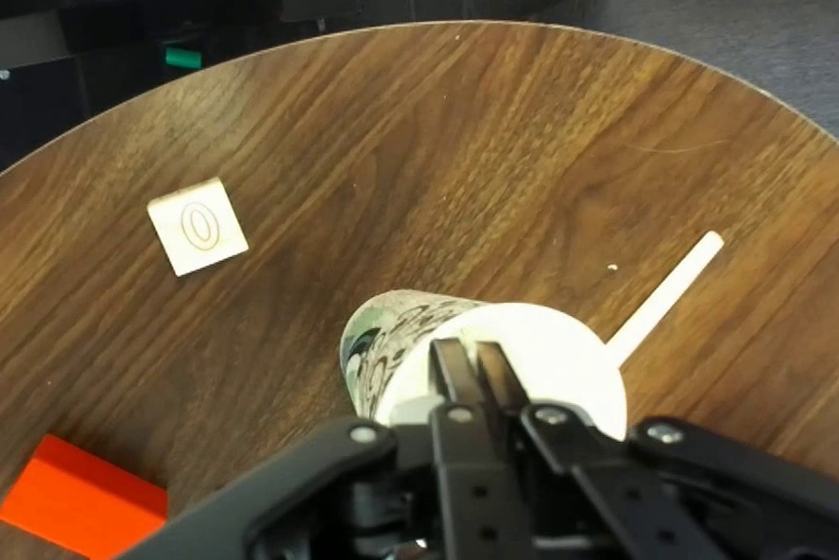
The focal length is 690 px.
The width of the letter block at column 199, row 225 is 31 millimeters.
